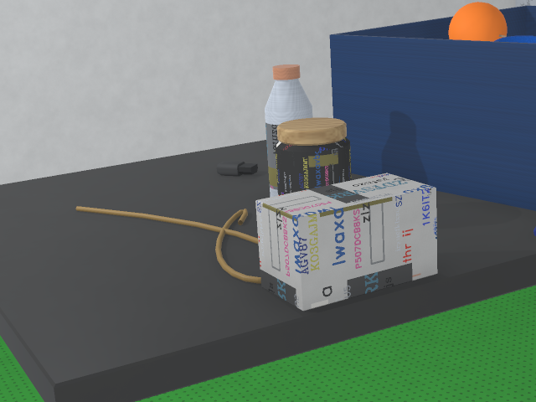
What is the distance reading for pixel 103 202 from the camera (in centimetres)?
108.7

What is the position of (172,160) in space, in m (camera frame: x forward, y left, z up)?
(1.282, 0.133, 0.056)

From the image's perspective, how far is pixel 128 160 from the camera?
3.572 metres

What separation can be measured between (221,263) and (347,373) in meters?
1.465

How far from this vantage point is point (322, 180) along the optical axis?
2.938 feet

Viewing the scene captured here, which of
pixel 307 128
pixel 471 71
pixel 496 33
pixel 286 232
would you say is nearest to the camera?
pixel 286 232

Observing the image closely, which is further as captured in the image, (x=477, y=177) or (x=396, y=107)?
(x=396, y=107)

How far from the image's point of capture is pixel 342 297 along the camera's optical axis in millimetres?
742

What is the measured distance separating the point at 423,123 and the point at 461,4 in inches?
131.41

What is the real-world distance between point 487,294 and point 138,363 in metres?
0.320

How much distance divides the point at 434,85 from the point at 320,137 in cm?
19.5

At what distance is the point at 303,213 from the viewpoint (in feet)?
2.353

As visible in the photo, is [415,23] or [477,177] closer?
[477,177]

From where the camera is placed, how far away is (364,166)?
3.694 ft

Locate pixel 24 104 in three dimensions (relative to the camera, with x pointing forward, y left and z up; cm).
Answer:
(333.3, 88.0, 35.0)

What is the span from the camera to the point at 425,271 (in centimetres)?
78.0

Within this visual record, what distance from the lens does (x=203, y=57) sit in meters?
3.634
